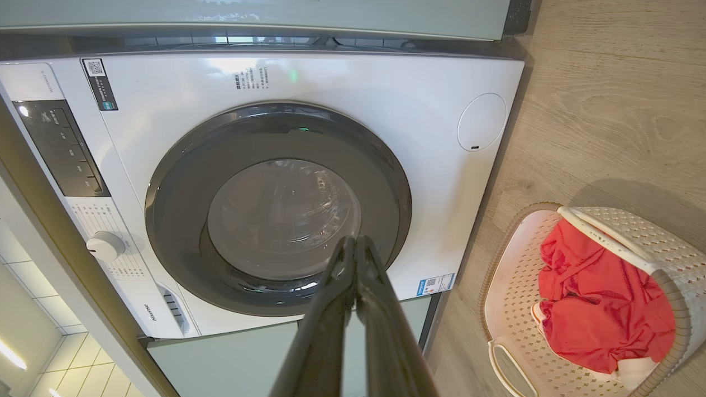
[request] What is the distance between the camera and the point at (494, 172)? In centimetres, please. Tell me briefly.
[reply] The depth is 64.7 cm.
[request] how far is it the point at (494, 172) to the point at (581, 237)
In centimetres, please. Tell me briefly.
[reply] Roughly 30.0 cm in a straight line.
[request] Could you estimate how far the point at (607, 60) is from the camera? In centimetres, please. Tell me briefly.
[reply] Looks like 39.9 cm.
